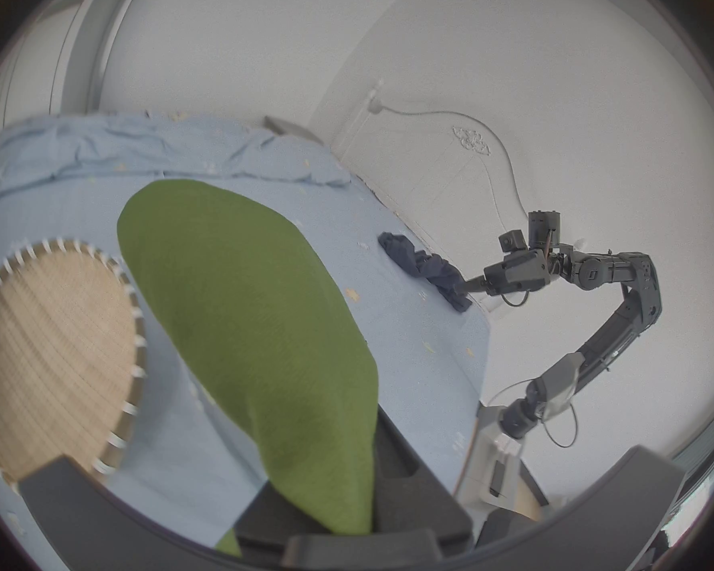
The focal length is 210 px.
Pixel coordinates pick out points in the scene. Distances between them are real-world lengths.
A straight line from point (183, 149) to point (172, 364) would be 53 cm long.
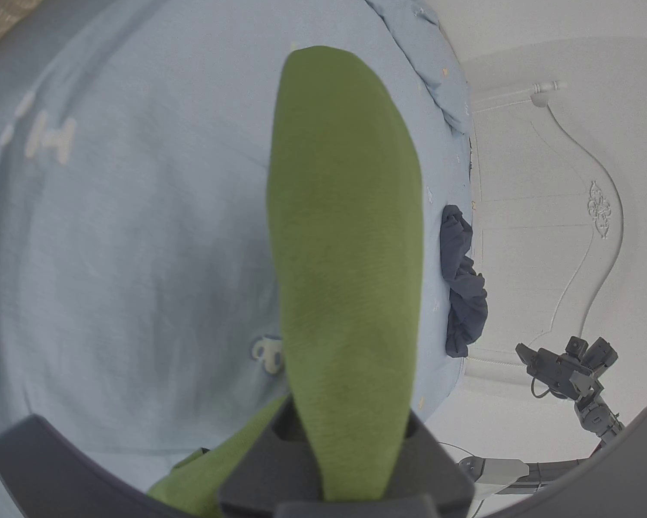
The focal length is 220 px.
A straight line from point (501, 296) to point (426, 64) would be 84 cm long.
